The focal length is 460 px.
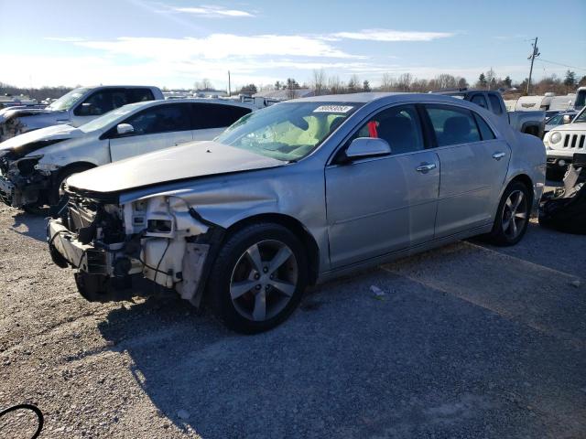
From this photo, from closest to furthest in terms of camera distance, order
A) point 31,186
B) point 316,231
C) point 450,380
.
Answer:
point 450,380, point 316,231, point 31,186

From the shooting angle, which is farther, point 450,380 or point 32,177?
point 32,177

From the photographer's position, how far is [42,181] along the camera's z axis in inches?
265

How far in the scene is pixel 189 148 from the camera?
4266 millimetres

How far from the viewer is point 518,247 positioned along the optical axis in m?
5.56

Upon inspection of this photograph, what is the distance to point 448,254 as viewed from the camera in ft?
17.3

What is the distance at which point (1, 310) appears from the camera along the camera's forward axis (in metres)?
3.85

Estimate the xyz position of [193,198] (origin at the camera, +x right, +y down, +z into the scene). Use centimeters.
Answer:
(-67, -14, 309)

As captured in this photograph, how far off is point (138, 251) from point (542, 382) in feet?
9.04

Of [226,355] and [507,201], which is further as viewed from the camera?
[507,201]

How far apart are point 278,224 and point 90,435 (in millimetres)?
1812

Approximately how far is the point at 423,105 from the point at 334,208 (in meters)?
1.57

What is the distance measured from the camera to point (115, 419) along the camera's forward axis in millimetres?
2564

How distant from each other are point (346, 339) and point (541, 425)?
52.6 inches

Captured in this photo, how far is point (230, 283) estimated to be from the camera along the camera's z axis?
10.6 feet

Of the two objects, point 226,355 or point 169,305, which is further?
point 169,305

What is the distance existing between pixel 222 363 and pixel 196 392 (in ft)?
1.07

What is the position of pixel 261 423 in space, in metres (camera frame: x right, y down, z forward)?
(-0.17, 1.13, 2.53)

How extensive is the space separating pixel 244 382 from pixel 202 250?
2.96 feet

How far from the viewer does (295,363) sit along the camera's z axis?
122 inches

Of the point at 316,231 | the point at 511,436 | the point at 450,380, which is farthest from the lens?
the point at 316,231

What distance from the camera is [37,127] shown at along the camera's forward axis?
36.3ft

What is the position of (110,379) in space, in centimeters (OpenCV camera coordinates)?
(-117, 102, 293)
